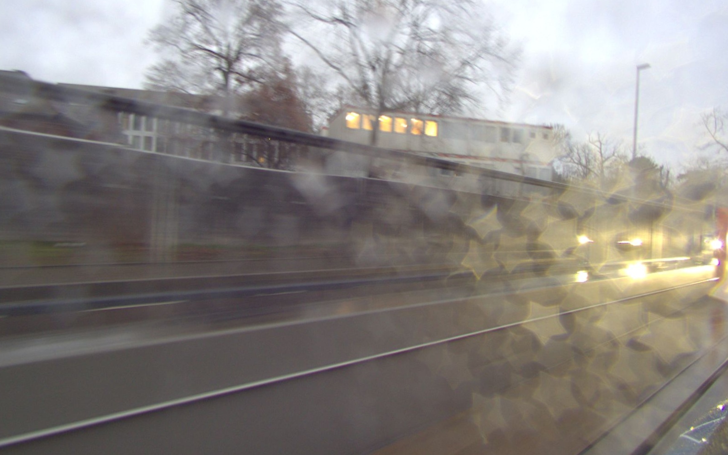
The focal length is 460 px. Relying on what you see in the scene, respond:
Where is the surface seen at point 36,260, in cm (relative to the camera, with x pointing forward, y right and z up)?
(751, -568, -55)

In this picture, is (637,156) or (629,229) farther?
(637,156)

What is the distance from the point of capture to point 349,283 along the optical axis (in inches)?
440

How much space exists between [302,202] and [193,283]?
6.03m

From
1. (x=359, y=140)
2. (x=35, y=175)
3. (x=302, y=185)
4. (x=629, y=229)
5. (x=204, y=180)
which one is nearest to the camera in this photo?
(x=629, y=229)

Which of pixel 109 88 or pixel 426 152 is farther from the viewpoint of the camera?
pixel 426 152

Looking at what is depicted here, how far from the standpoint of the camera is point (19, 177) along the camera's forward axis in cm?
829

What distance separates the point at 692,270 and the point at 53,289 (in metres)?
9.96

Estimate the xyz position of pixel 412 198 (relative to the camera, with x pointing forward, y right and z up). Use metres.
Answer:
(16.34, 1.70, 1.00)

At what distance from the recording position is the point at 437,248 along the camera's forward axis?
15790 millimetres

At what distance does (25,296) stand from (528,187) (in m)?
35.3

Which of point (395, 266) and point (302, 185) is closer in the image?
point (395, 266)

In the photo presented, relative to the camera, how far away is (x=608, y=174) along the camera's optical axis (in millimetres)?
52558

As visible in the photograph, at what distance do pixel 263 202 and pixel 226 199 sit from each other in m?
1.09

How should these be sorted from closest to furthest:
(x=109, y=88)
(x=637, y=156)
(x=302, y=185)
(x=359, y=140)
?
1. (x=109, y=88)
2. (x=302, y=185)
3. (x=637, y=156)
4. (x=359, y=140)

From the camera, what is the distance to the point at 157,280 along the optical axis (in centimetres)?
710

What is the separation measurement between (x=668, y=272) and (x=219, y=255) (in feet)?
27.0

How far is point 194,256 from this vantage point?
377 inches

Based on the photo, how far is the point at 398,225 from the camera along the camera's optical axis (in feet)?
52.1

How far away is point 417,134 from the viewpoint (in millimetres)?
33645

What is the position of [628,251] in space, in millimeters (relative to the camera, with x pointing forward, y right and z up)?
(6569, 3621, -308)

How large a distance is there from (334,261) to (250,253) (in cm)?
205

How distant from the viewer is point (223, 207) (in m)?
11.3
